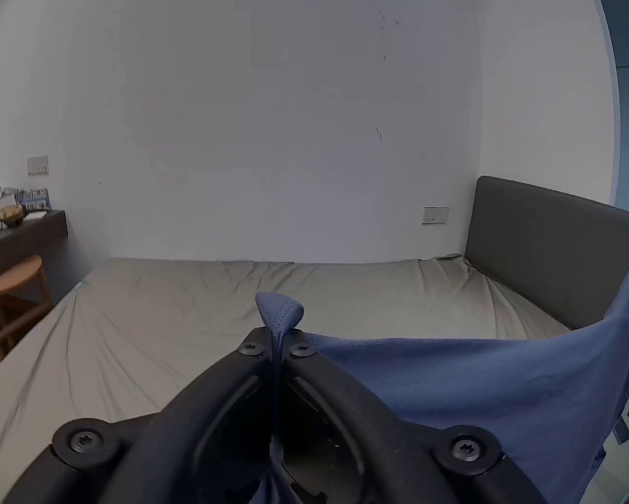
Is the separation between point <234, 159> and the camera under 750 millimetres? -> nope
Find the distance between point <463, 166> and point <120, 206>. -> roughly 1829 millimetres
Estimate the distance between the camera and point <128, 28>. -> roughly 769 millimetres
Tell me the distance from the viewpoint to point <120, 206>. -> roughly 1083 millimetres
Tell which is farther away: point <403, 18> or point <463, 166>. -> point <463, 166>
Let me know the depth of point <290, 138>. -> roughly 1139 millimetres
